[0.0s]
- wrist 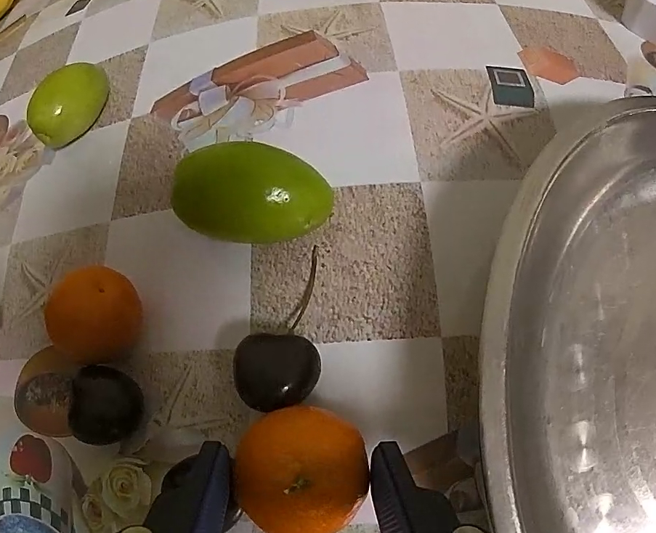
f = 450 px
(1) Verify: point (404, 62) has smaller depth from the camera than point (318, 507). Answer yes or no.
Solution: no
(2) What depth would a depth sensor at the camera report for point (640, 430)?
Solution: approx. 4.9 inches
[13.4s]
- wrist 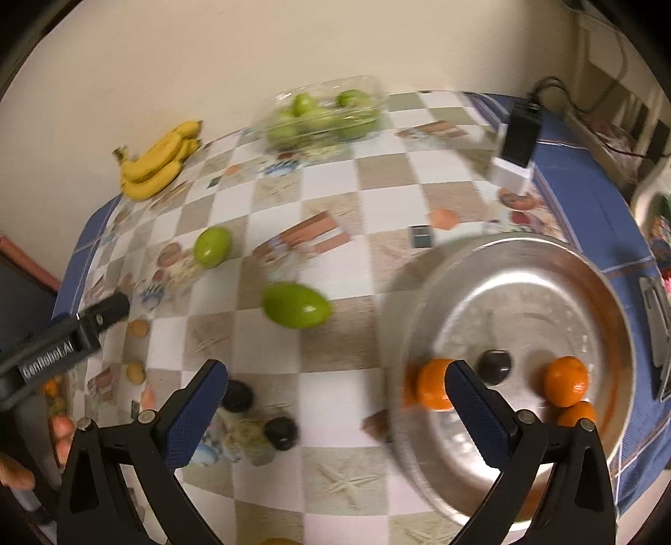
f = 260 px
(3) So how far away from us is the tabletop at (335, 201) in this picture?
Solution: approx. 10.5 inches
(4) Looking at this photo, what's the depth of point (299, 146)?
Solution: approx. 13.0 inches
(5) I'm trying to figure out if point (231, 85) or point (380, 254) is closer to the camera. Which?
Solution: point (380, 254)
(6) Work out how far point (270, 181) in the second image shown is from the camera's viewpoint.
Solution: approx. 12.1 inches
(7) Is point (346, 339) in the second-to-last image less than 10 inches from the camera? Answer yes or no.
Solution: yes
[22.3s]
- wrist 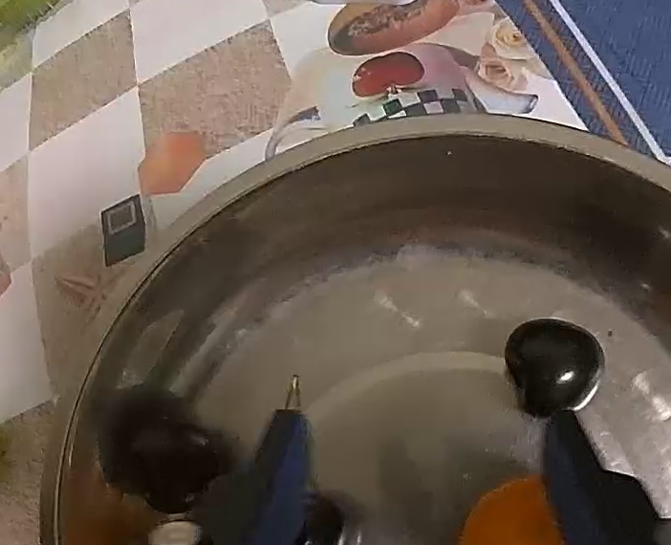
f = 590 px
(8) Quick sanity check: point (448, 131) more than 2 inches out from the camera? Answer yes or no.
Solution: yes
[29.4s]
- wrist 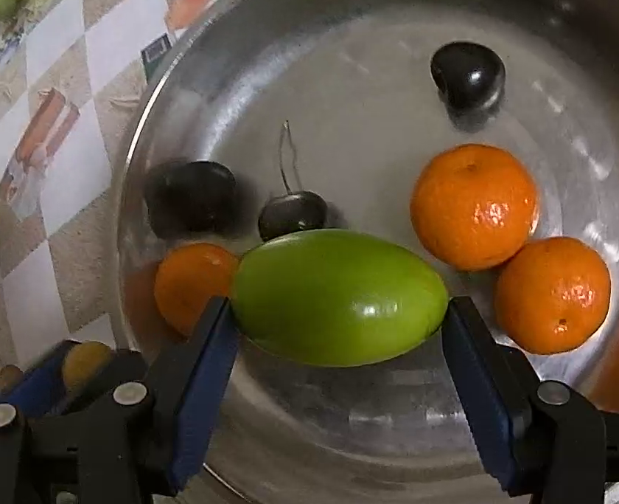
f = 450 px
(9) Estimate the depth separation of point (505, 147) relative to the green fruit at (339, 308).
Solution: approx. 1.8 inches
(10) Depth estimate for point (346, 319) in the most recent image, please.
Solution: approx. 4.1 inches
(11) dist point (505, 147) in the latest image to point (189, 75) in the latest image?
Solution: approx. 5.2 inches
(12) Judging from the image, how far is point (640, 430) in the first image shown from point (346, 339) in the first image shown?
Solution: approx. 4.5 inches
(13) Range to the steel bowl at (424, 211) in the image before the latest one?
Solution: approx. 6.8 inches
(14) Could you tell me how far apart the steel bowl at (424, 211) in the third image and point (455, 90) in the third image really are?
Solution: approx. 2.1 inches
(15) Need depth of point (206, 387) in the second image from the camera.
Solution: approx. 3.4 inches
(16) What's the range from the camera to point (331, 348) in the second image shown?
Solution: approx. 8.0 inches
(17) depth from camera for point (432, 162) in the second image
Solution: approx. 10.5 inches
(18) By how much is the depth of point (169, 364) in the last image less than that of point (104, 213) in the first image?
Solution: 3.6 inches
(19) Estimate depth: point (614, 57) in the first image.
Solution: approx. 7.5 inches
